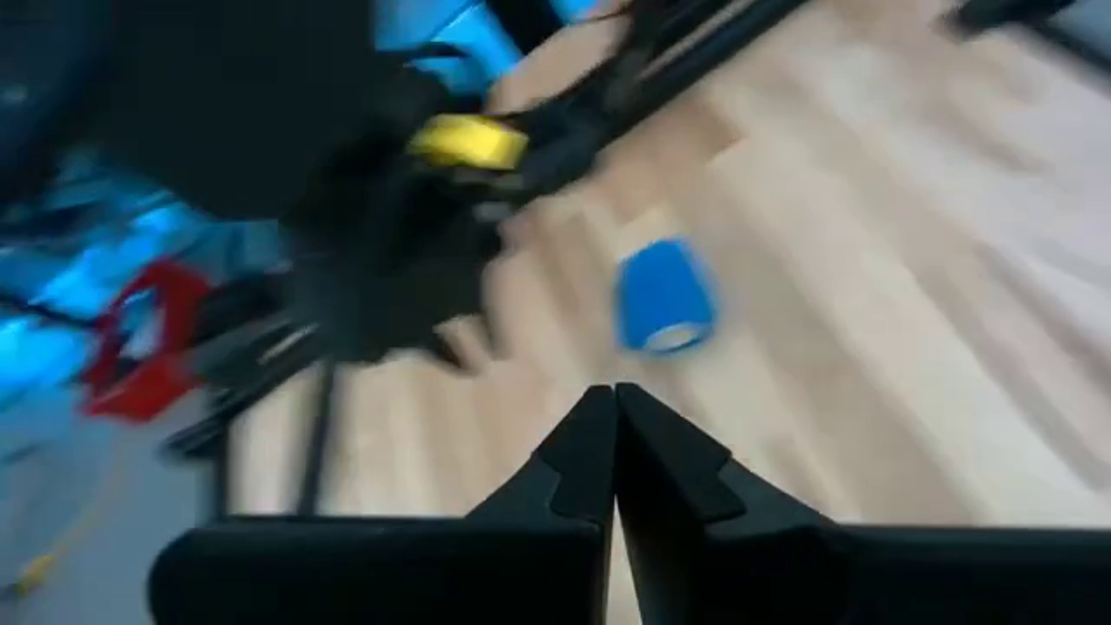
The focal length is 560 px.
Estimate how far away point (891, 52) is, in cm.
38.7
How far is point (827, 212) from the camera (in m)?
0.367
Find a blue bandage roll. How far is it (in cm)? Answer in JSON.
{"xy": [665, 311], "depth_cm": 34.8}
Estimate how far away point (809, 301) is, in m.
0.350
